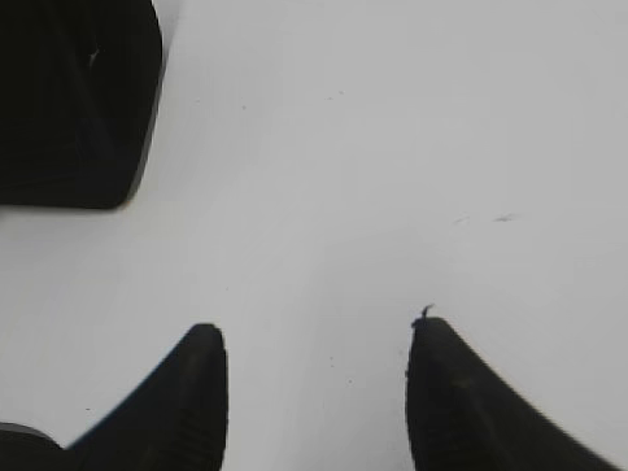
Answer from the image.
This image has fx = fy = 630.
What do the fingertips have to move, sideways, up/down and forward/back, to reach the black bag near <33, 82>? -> 5.6 in to the left, then 0.4 in up, then 9.2 in forward
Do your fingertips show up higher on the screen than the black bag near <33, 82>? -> no
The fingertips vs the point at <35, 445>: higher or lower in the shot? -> higher
